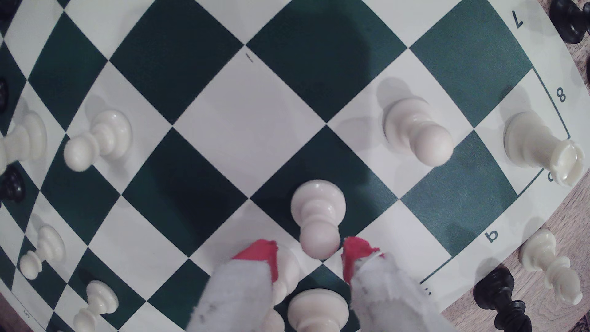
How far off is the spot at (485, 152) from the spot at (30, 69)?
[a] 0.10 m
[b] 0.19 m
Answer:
b
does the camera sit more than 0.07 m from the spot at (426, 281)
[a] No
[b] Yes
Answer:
b
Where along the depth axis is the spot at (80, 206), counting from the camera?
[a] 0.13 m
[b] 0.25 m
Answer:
a
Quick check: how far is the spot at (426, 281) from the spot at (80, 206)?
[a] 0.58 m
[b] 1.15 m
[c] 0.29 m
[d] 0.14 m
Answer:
d
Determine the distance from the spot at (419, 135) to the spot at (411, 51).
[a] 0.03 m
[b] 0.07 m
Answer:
a
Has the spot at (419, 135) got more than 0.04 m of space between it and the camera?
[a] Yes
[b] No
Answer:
a
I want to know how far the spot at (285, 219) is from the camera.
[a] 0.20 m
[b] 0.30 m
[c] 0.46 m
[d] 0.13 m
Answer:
d
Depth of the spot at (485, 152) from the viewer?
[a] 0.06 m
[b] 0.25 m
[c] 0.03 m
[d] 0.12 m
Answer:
d
